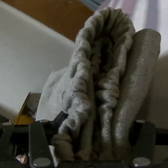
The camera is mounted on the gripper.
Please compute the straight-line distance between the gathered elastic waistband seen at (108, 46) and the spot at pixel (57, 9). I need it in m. They're about 2.630 m apart.
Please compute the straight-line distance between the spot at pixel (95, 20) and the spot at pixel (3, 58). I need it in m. They're about 2.682 m apart.
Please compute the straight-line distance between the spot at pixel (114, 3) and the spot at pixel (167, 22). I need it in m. They're about 0.703 m apart.
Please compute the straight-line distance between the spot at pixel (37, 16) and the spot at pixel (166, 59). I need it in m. They're about 2.873 m apart.
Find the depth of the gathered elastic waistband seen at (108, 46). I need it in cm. Maybe 12.3 cm.
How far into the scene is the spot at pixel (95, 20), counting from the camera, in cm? About 11.2 cm from the camera.
